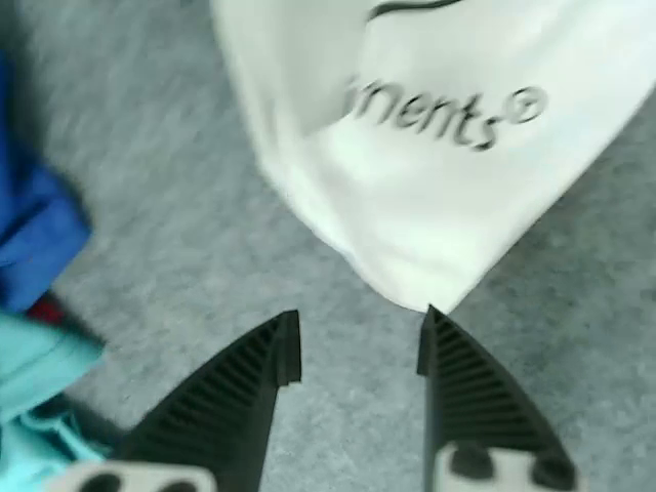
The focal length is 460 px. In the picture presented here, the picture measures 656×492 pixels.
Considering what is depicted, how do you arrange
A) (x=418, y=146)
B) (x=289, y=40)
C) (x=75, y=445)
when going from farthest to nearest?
(x=75, y=445), (x=418, y=146), (x=289, y=40)

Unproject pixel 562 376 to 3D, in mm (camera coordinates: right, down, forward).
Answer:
(111, 61, 219)

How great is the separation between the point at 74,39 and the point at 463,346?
6.77 inches

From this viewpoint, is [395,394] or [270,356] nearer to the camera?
[270,356]

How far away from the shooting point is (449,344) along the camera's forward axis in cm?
11.2

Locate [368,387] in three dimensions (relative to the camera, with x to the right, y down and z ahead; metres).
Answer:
(0.021, 0.068, 0.225)

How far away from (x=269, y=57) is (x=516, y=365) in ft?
0.564

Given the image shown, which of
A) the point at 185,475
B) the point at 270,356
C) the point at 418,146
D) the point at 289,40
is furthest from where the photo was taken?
the point at 418,146

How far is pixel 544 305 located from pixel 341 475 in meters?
0.135

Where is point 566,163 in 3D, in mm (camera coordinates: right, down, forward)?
(92, -32, 177)

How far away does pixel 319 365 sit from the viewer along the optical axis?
0.725ft

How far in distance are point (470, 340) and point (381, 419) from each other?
0.135m

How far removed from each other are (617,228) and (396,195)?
95 mm

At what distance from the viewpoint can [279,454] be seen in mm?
241

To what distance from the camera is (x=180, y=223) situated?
196 millimetres

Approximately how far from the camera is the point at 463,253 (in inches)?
7.00

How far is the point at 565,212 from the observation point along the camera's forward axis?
190 millimetres

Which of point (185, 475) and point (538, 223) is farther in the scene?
point (538, 223)

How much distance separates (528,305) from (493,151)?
7.3 cm

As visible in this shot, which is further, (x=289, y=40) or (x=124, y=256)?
(x=124, y=256)

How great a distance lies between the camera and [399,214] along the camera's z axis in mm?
178

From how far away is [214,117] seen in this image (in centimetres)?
18.0

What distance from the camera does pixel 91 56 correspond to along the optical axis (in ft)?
0.568
